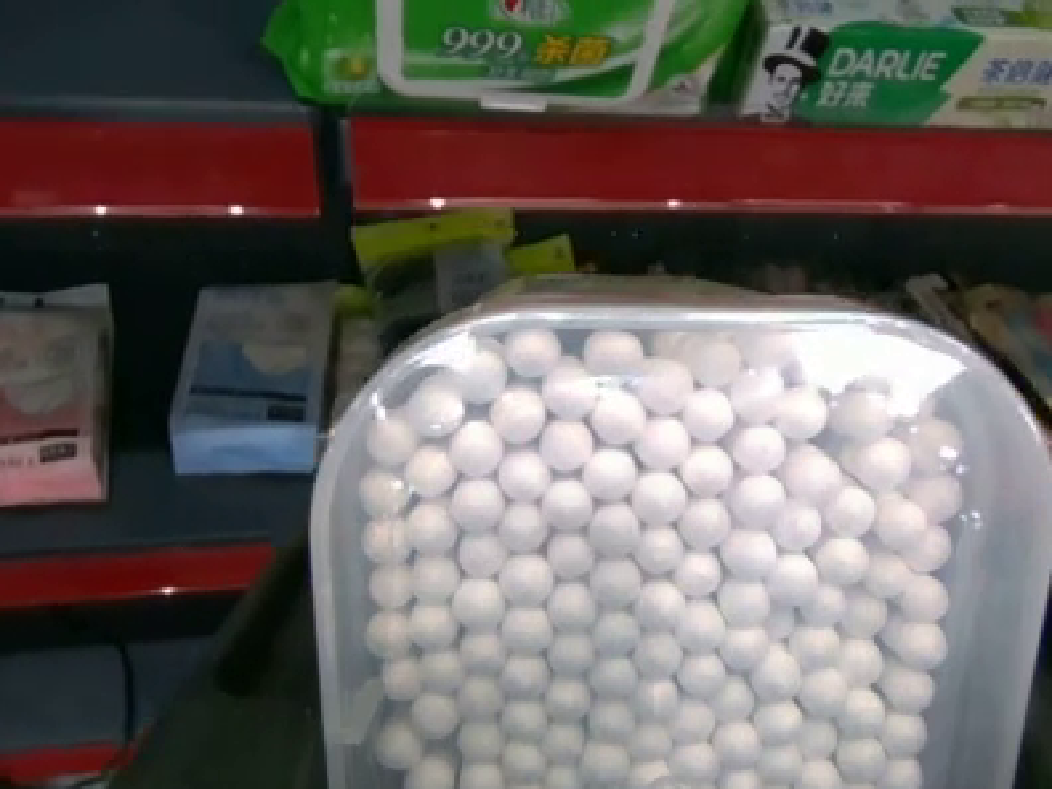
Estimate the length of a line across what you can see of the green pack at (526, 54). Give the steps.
Actual size ~ 19.7 cm
Opposite edges: (274, 54), (721, 54)
Size in the image = 721 - 274 = 447 px
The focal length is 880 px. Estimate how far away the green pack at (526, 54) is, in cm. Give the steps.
Depth = focal length * actual size / size in the image = 880 * 19.7 / 447 = 38.8 cm
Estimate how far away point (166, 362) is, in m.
0.80
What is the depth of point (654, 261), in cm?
88.6
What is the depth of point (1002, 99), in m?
0.44
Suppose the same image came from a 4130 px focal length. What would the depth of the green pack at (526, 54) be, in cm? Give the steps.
Depth = focal length * actual size / size in the image = 4130 * 19.7 / 447 = 182.0 cm
